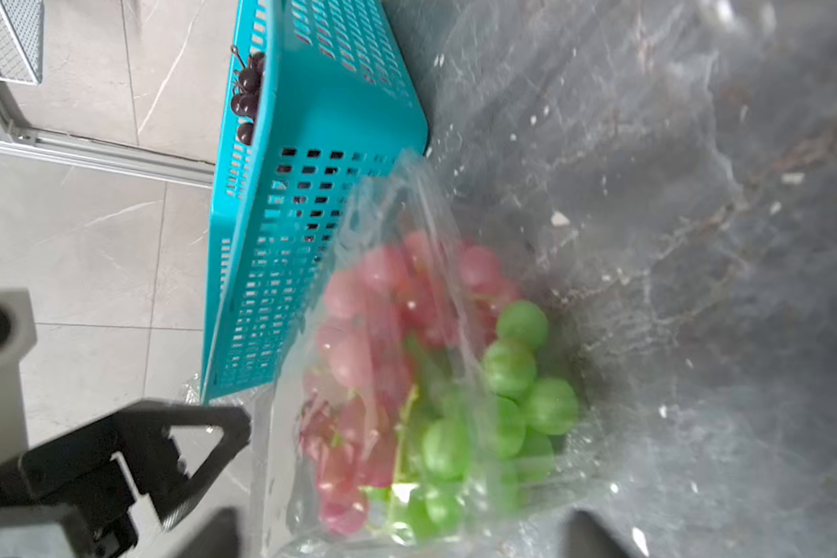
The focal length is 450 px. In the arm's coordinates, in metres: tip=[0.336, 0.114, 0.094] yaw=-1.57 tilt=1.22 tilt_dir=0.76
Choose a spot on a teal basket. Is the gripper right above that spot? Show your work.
Teal basket: at (341, 116)
Spot straight below the gripper: (668, 498)
Error right in the image ≈ -0.103 m
Error up in the image ≈ 0.161 m
Image right, in the arm's axes = (cos(yaw), sin(yaw)) = (cos(-1.57), sin(-1.57)) = (0.001, -1.000)
Image up, in the arm's axes = (-sin(yaw), cos(yaw)) = (1.000, 0.001)
Move = error right · image right + error up · image up = -0.103 · (0.001, -1.000) + 0.161 · (1.000, 0.001) = (0.161, 0.103) m
Goal = tip + move = (0.336, 0.114) + (0.161, 0.103) = (0.497, 0.217) m
Length of the move = √(0.161² + 0.103²) = 0.191 m
Lined up (within 0.02 m)? 0.191 ≥ 0.02, so no
